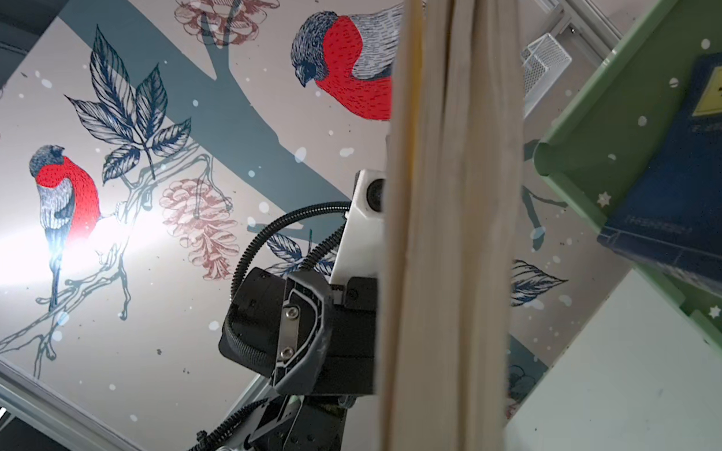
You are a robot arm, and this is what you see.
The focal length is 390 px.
Query: Please identify which of the spot at (706, 135) and the spot at (235, 111) is nearest the camera. Answer in a sentence.
Result: Between the spot at (706, 135) and the spot at (235, 111), the lens is nearest to the spot at (706, 135).
Query: The spot at (75, 134) — depth? Roughly is fine. Answer in a sentence.
Result: The camera is separated from the spot at (75, 134) by 69 centimeters.
Query: Are the camera and the spot at (190, 52) separated by more than 200 centimeters?
Result: No.
